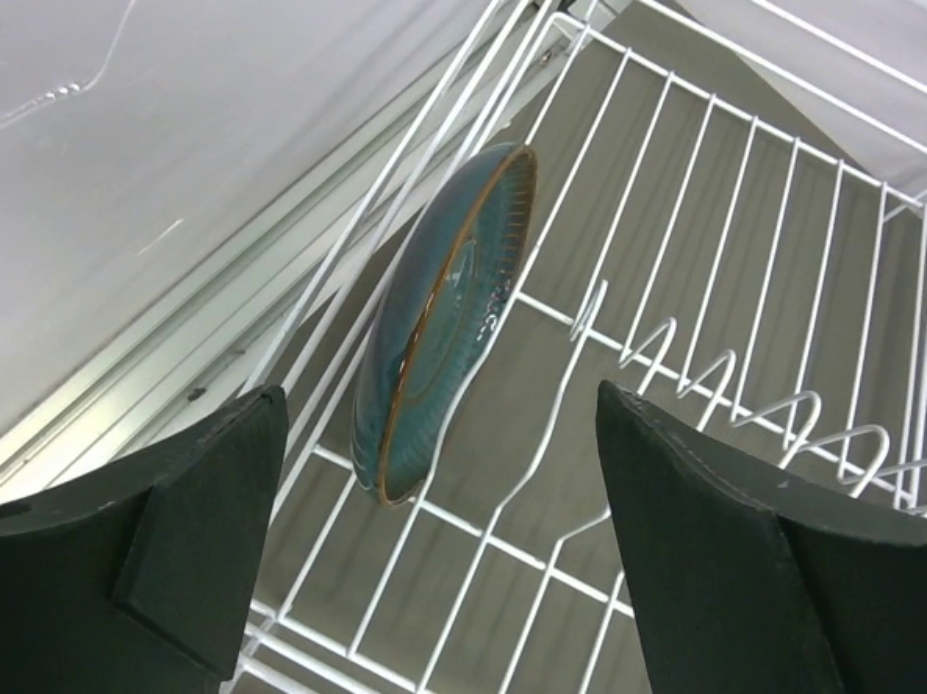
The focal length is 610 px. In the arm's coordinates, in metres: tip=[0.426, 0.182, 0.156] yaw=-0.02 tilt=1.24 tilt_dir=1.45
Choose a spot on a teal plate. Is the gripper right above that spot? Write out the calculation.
Teal plate: at (435, 357)
Going straight down, the gripper lands at: (382, 446)
Offset right in the image ≈ 0.022 m
Offset up in the image ≈ 0.037 m
Image right, in the arm's axes = (cos(yaw), sin(yaw)) = (cos(-0.02), sin(-0.02)) = (1.000, -0.020)
Image up, in the arm's axes = (-sin(yaw), cos(yaw)) = (0.020, 1.000)
Move = offset right · image right + offset up · image up = 0.022 · (1.000, -0.020) + 0.037 · (0.020, 1.000) = (0.023, 0.037) m
Target = tip + move = (0.426, 0.182) + (0.023, 0.037) = (0.449, 0.219) m
Distance to move = √(0.023² + 0.037²) = 0.044 m
Lined up (within 0.02 m)? 0.044 ≥ 0.02, so no
